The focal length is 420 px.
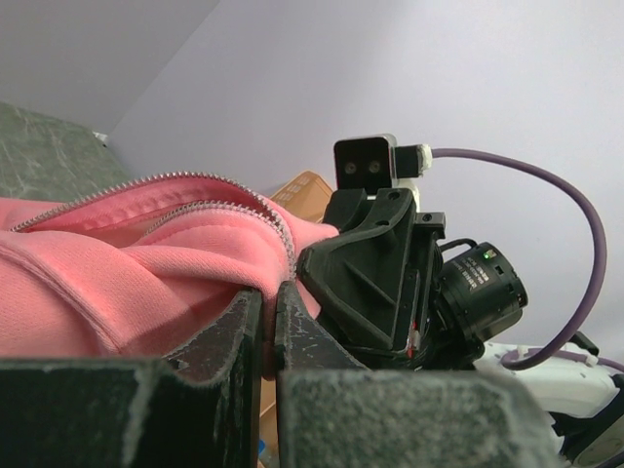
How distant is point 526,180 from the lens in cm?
71.4

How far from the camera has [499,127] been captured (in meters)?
0.716

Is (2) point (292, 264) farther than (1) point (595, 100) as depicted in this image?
No

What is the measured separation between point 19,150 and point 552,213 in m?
0.842

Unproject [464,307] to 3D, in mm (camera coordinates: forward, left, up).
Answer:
(301, -107, -52)

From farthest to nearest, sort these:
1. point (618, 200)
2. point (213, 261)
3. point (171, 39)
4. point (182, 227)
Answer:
point (171, 39) > point (618, 200) > point (182, 227) > point (213, 261)

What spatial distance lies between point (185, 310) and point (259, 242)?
35 millimetres

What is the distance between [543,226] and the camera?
0.711m

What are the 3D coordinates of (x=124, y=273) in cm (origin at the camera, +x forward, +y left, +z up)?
(13.0, 6.0, -1.3)

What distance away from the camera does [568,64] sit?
0.692m

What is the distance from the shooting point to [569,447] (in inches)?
17.94

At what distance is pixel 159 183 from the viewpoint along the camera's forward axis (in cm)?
18.1

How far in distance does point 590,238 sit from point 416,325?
0.609 metres

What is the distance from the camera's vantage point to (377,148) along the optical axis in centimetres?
29.7

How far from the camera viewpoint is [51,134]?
27.61 inches

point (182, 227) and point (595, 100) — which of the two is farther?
point (595, 100)

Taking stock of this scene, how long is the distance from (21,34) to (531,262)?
0.873m
